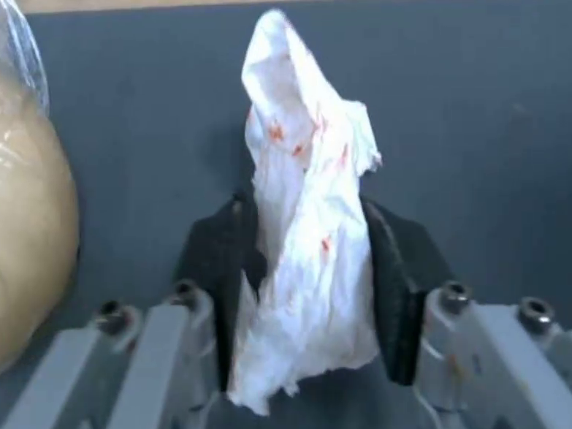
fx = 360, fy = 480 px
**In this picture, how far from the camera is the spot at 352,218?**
10.6 cm.

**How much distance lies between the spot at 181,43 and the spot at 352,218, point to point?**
11.5 cm.

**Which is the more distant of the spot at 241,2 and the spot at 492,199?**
The spot at 241,2.

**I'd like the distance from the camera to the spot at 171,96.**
15.9 cm.

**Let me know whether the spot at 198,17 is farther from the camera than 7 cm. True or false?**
True.

